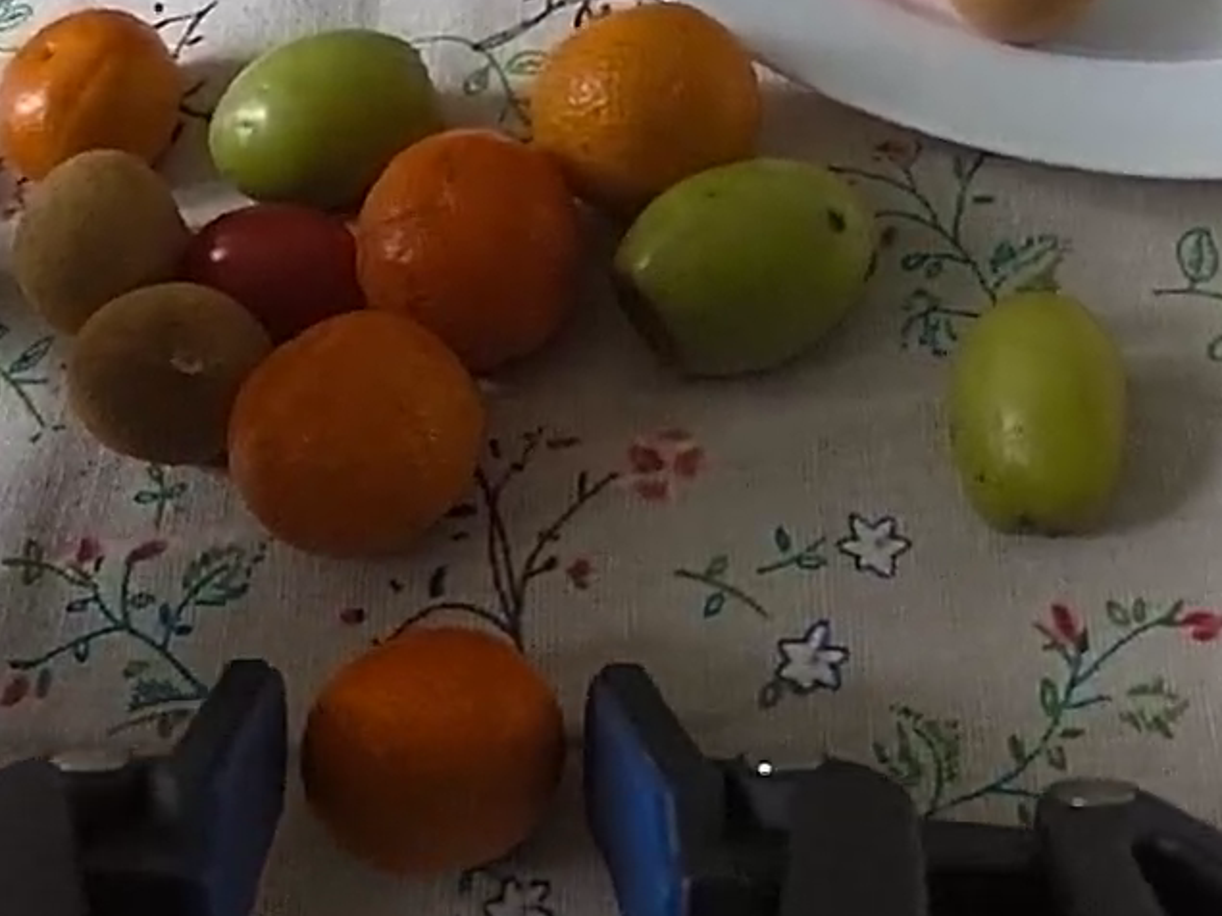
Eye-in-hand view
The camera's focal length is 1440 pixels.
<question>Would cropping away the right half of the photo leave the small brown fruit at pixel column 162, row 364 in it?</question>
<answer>yes</answer>
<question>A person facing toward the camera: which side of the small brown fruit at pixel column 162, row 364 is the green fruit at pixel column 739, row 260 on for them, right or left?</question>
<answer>left</answer>
